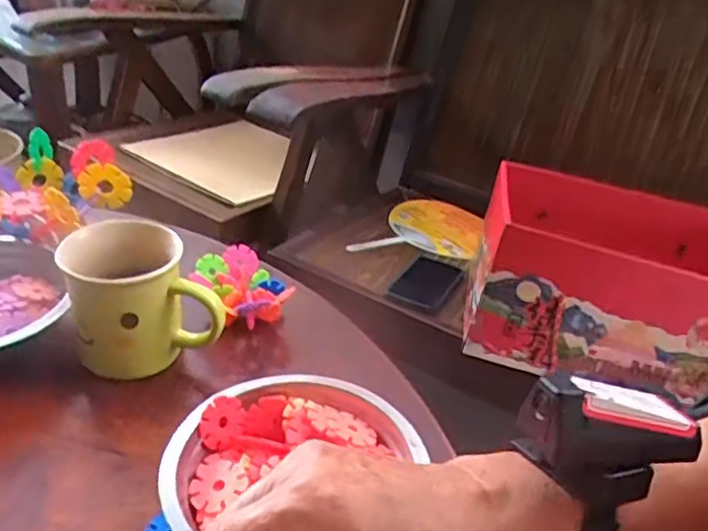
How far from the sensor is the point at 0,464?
394mm

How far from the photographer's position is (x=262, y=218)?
3.586ft

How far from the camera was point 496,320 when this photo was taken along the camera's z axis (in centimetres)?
77.3

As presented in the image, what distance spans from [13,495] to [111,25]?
103.4 centimetres

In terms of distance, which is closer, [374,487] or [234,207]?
[374,487]

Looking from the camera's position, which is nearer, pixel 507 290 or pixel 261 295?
pixel 261 295

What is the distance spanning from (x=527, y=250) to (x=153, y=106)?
113.3 cm

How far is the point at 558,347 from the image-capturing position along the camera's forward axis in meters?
0.765

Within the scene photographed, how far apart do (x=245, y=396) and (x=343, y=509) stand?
0.586 ft

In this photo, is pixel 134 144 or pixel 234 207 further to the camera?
pixel 134 144

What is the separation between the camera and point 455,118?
1.167 meters

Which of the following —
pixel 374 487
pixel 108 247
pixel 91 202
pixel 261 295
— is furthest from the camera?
pixel 91 202

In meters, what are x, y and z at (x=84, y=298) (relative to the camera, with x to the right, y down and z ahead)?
(-0.173, 0.021, 0.422)

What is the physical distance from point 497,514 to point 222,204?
0.901 metres

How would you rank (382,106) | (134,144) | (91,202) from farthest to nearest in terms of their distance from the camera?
(134,144), (382,106), (91,202)

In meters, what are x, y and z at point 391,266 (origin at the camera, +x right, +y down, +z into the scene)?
(0.058, 0.001, 1.003)

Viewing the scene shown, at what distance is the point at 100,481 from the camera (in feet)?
1.278

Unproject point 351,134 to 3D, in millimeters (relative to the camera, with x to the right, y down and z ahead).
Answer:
(-3, -222, 1104)

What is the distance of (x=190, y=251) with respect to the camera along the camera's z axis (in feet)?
2.003

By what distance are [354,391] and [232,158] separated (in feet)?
2.930

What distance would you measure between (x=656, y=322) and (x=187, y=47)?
114.0 cm

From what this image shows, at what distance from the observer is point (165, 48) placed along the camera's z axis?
141.8 cm

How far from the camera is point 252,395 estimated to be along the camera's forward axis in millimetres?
411
